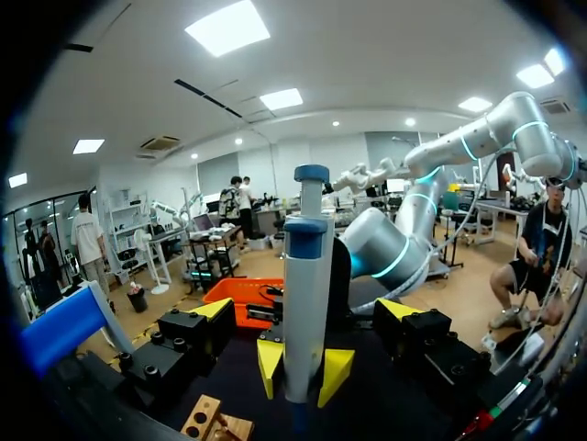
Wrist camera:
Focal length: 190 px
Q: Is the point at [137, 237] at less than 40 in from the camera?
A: No.
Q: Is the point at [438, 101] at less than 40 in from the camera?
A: No.
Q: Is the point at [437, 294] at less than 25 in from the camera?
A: No.
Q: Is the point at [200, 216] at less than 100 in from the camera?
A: Yes.
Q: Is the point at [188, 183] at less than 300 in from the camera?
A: Yes.
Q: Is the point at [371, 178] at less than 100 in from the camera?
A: Yes.
